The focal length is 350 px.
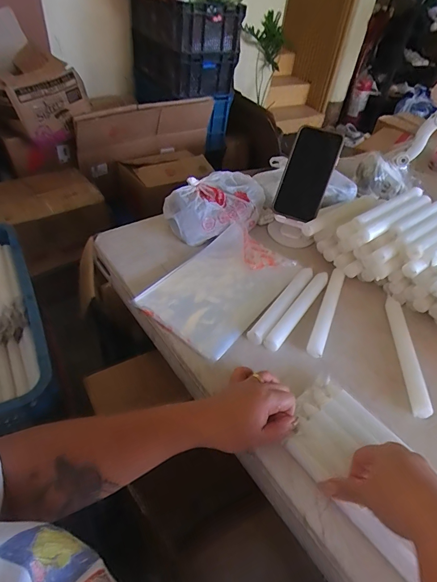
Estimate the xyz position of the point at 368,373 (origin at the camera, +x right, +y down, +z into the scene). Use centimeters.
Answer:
(20.6, 11.4, 48.1)

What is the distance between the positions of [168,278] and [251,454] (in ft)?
0.95

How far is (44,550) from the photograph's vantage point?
236 mm

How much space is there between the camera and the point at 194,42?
192.1cm

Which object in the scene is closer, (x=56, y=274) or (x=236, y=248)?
(x=236, y=248)

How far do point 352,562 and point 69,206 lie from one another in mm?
1303

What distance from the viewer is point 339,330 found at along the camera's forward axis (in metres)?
0.52

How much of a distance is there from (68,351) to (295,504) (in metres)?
1.08

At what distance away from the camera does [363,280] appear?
1.998 ft

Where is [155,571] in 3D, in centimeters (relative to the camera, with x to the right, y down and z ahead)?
(-10.0, 44.8, 55.9)

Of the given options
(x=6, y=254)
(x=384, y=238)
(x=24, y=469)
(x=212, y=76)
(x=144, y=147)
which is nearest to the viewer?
(x=24, y=469)

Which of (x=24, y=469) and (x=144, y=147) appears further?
(x=144, y=147)

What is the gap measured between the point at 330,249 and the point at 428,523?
44.7 cm

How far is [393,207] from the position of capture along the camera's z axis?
1.950ft

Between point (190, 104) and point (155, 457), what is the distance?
1.85m

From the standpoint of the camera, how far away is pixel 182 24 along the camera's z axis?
1.93m

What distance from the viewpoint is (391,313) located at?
565mm

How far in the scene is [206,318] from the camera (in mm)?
512

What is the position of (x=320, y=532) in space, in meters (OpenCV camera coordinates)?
(0.101, 0.239, 0.346)

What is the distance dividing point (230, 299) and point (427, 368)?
30.2 centimetres

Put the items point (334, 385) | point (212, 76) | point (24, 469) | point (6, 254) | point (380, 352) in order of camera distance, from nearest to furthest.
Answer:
point (24, 469) → point (334, 385) → point (380, 352) → point (6, 254) → point (212, 76)

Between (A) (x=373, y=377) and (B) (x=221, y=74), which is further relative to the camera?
(B) (x=221, y=74)

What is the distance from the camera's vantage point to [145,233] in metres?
0.67
